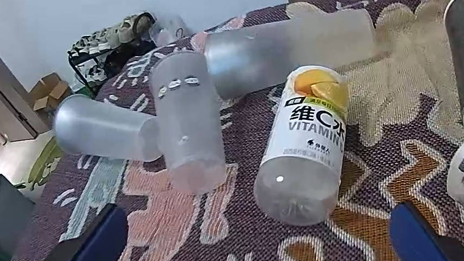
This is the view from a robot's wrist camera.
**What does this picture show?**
It shows a labelled plastic bottle and several frosted, translucent containers on a patterned fabric surface.

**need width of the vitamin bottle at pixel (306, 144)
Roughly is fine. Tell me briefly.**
Side to side, the width of the vitamin bottle at pixel (306, 144) is about 0.06 m.

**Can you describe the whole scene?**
Several frosted, translucent containers and a bottle with a fruit label rest on a colourful patterned fabric. Behind them are a pale wall, a small dark rack holding a pile of things, and an open cardboard box on the floor. Dark gripper tips poke in at the lower edges.

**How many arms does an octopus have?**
An octopus has eight arms.

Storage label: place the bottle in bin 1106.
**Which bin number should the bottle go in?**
Bin 1106

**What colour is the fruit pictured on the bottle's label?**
The fruit is orange.

